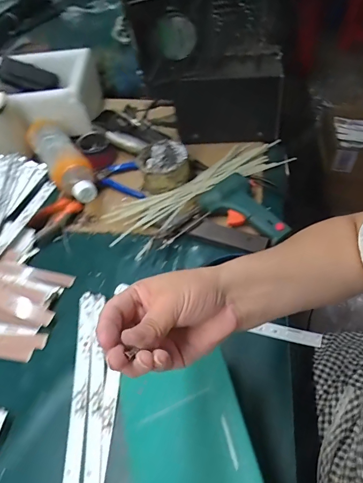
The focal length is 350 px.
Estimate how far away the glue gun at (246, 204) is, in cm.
55.4
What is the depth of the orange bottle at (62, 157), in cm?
60.6
